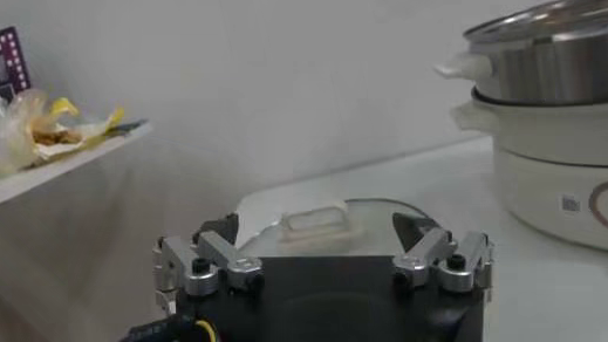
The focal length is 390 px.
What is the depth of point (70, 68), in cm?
85.6
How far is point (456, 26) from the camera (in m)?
0.695
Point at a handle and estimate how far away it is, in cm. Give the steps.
Position in the image: (471, 66)
Edge pixels: (441, 64), (492, 68)
Apparent span = sqrt((492 - 441)^2 + (68 - 64)^2) = 51 px
Actual span: about 5.5 cm
Distance from the camera = focal length * actual span / apparent span = 390 * 5.5 / 51 = 42.1 cm
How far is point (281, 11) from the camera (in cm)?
74.3
